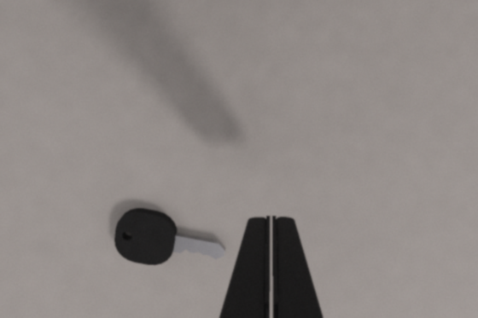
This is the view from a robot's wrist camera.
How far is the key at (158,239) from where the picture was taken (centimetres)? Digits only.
14.4
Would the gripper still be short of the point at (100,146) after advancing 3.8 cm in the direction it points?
nope
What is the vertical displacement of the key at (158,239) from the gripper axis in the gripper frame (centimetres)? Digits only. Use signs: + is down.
1.8
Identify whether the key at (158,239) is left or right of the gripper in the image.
left
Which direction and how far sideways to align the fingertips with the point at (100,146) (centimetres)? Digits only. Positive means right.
-6.4
